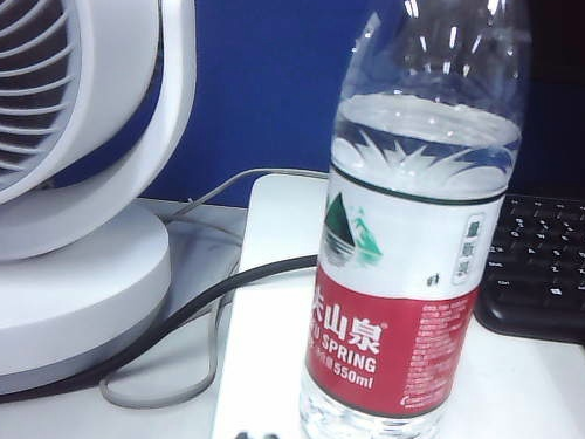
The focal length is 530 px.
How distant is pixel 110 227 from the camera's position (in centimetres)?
38.4

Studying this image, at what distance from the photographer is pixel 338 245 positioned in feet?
0.60

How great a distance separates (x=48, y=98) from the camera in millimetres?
259

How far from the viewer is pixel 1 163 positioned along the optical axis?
27.4 centimetres

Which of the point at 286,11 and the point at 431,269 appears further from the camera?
the point at 286,11

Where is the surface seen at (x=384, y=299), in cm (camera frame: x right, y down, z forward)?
(3.1, 2.7, 17.9)

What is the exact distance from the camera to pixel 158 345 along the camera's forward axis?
1.166ft

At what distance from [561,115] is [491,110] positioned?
400 millimetres

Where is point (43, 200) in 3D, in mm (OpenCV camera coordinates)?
(-157, -12, 342)

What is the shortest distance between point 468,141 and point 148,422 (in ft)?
0.77

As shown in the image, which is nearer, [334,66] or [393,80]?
[393,80]

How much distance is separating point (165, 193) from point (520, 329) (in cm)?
38.2

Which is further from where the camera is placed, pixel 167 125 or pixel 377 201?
pixel 167 125

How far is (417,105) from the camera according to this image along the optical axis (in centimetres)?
15.9

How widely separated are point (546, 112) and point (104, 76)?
0.41 metres

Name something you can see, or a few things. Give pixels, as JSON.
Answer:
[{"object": "water bottle", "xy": [411, 238]}]

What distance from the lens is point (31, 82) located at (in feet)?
0.84

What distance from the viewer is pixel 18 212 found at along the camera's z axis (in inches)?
13.12
